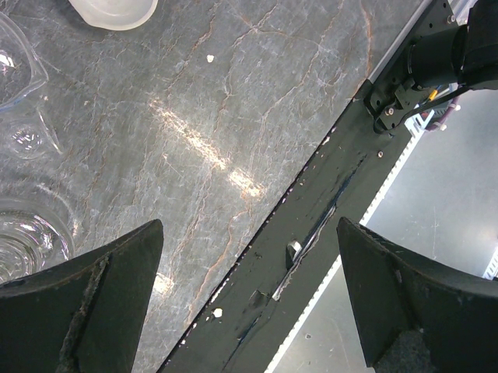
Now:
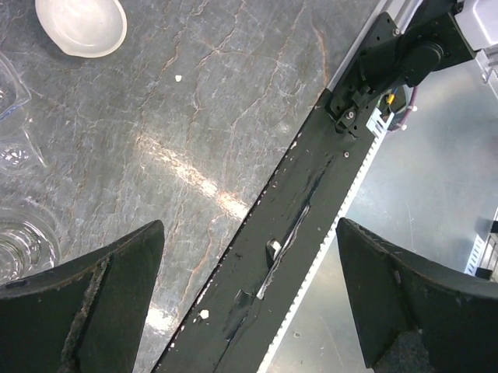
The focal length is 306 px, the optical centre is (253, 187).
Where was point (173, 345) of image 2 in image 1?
[183, 342]
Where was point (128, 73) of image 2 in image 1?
[156, 49]
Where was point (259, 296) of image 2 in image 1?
[275, 297]
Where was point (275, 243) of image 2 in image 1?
[296, 244]
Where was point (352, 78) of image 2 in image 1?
[396, 69]
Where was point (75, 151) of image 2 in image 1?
[94, 135]
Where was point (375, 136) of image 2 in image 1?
[412, 135]
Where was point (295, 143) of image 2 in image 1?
[328, 138]
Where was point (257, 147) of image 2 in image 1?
[287, 140]
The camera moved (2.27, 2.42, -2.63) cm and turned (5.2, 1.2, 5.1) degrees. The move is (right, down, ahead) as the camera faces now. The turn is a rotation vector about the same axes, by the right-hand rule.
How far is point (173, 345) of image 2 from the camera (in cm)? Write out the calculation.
Match in image 1: (183, 342)
Lens distortion: small
Without the rotation = (183, 342) rotated by (-5.2, -1.2, -5.1) degrees = (188, 386)
Disparity in y = 386 − 345 = 41 px
Pixels from centre = 386 − 187 = 199 px
Depth = (focal length × move down − pixels from centre × move ahead) / disparity = (306 × 2.42 − 199 × (-2.63)) / 41 = (740.52 − (-523.37)) / 41 = 1263.89 / 41 = 30.8 cm
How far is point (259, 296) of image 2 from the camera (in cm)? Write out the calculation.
Match in image 1: (275, 297)
Lens distortion: small
Without the rotation = (275, 297) rotated by (-5.2, -1.2, -5.1) degrees = (281, 327)
Disparity in y = 327 − 296 = 31 px
Pixels from centre = 327 − 187 = 140 px
Depth = (focal length × move down − pixels from centre × move ahead) / disparity = (306 × 2.42 − 140 × (-2.63)) / 31 = (740.52 − (-368.2)) / 31 = 1108.72 / 31 = 35.8 cm
